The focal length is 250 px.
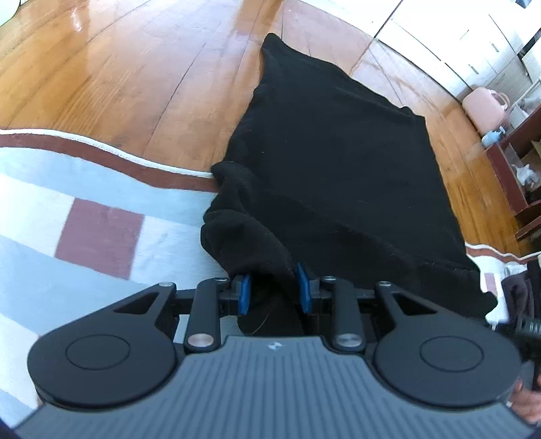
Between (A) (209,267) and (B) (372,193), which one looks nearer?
(A) (209,267)

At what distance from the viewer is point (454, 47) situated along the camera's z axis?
32.47 inches

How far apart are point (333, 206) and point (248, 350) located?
0.206 metres

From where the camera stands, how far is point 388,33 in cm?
86.5

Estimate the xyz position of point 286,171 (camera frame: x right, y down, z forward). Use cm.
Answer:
(1.4, -5.0, 24.9)

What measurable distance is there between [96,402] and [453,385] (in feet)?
0.273

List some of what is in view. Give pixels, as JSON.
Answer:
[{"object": "wooden floor", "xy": [118, 74]}, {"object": "pink case", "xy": [483, 107]}, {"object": "pale blue rug", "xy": [68, 202]}, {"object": "dark red shelf", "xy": [514, 169]}, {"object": "black garment", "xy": [331, 175]}]

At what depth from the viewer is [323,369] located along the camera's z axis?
0.053 m

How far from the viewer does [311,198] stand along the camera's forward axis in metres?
0.243

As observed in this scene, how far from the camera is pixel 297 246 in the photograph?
0.214 m

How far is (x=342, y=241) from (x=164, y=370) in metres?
0.201

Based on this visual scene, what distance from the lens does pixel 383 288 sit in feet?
0.311

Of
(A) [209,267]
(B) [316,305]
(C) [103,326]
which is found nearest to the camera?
(C) [103,326]

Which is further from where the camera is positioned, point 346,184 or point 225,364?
point 346,184

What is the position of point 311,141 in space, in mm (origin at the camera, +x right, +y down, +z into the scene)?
(46, -95, 284)

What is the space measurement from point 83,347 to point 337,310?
3.24 inches

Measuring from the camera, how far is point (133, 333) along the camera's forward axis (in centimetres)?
6.1

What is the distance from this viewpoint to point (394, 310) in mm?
77
